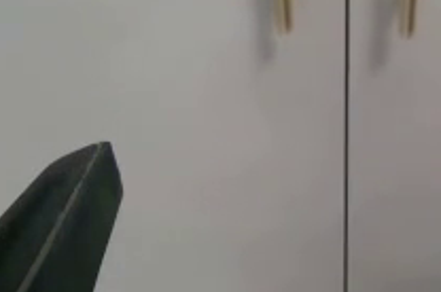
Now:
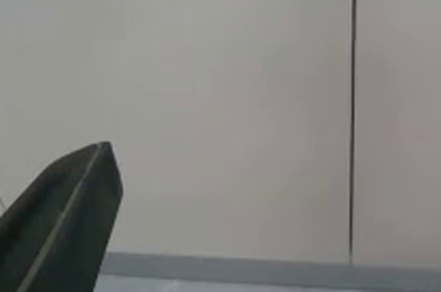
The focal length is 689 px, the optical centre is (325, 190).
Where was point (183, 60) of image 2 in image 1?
[166, 186]
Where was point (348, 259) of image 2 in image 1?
out of view
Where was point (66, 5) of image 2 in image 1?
[42, 134]
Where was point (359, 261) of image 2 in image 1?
out of view
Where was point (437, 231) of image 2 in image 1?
out of view
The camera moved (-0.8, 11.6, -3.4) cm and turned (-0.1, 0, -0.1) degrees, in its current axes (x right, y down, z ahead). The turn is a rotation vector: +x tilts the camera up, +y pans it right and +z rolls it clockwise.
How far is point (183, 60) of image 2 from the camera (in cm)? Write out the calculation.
Same point in image 1: (166, 186)
Lens distortion: small
Corrected for the turn = (166, 186) rotated by (0.1, 0, 0.1) degrees = (166, 185)
Shift in y = 185 − 60 = 125 px
Pixels from centre = 185 − 190 = -5 px
Depth = (focal length × move down − pixels from centre × move ahead) / shift = (689 × 11.6 − (-5) × (-3.4)) / 125 = (7992.4 − 17) / 125 = 7975.4 / 125 = 63.8 cm
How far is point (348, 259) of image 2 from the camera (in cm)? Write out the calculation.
Same point in image 1: out of view, so can't triangulate
Estimated depth ≈ 82.9 cm
